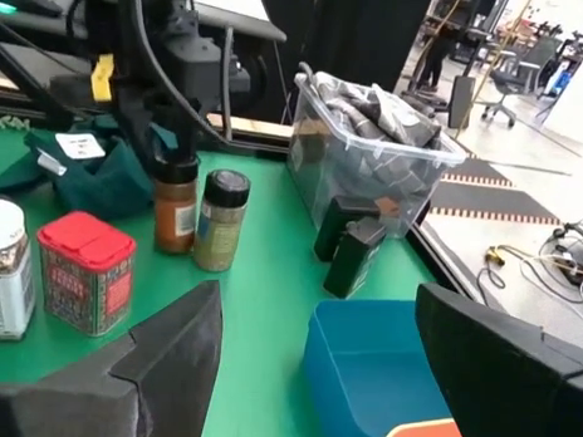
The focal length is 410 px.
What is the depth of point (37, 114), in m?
0.605
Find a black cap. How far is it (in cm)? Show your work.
Position in the image: (226, 190)
Edges: (206, 185), (249, 192)
Size in pixels = sqrt((249 - 206)^2 + (192 - 185)^2) = 44 px
Actual size ≈ 4.2 cm
Distance from the camera = focal length * actual size / size in pixels = 410 * 4.2 / 44 = 39.1 cm
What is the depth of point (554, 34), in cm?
480.0
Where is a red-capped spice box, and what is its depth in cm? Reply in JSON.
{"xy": [87, 250], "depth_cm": 31.0}
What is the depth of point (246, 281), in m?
0.454
